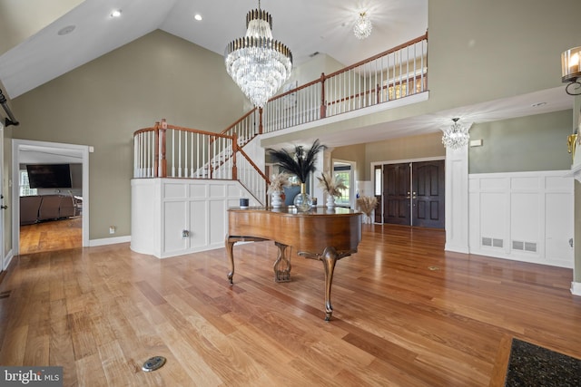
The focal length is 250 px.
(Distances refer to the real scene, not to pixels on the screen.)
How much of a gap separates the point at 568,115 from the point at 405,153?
13.8 feet

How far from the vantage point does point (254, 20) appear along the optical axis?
11.7 ft

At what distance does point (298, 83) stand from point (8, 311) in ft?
27.4

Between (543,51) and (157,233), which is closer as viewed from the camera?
(543,51)

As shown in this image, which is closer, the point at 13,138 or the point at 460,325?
the point at 460,325

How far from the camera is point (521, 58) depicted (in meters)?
3.26

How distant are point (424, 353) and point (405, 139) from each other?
7.46m

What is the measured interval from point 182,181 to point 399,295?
3934mm

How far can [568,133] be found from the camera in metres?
3.99

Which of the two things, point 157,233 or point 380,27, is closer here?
point 157,233

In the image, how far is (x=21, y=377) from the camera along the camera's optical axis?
1.51m

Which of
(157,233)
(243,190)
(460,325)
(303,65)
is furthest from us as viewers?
(303,65)

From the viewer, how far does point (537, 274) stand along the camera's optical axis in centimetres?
357

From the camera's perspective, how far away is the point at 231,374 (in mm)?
1610

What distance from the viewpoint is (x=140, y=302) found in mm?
2650

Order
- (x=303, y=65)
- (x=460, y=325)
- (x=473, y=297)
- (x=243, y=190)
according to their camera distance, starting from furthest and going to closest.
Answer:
(x=303, y=65) > (x=243, y=190) > (x=473, y=297) > (x=460, y=325)

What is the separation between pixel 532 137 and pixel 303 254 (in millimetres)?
4567

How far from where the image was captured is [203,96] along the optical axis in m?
7.26

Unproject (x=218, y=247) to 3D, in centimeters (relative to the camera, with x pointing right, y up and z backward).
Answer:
(-145, -110, -510)

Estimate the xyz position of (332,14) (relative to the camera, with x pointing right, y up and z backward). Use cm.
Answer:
(102, 433, -614)

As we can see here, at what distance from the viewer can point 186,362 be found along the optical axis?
5.67 ft

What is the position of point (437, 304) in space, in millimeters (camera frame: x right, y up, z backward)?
(1507, -1138, -2604)

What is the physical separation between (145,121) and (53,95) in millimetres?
1657
